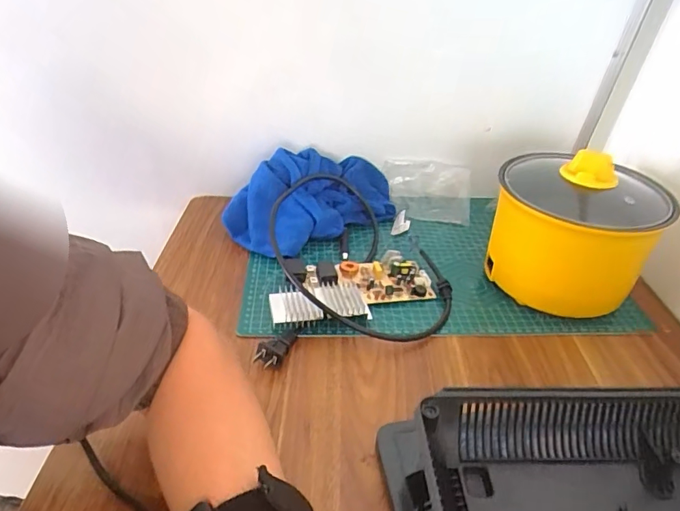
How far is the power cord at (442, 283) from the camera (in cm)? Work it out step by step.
Edge pixels: (275, 200), (445, 323)
Real size ≈ 23.9 cm
Size in pixels = √((445 − 275)² + (323 − 200)²) = 210 px
Focal length ≈ 470 px
Depth = focal length × real size / size in pixels = 470 × 23.9 / 210 = 53.5 cm
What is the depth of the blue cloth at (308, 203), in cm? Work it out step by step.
Edge pixels: (225, 229), (379, 169)
Real size ≈ 22.0 cm
Size in pixels = √((379 − 225)² + (229 − 169)²) = 165 px
Depth = focal length × real size / size in pixels = 470 × 22.0 / 165 = 62.7 cm
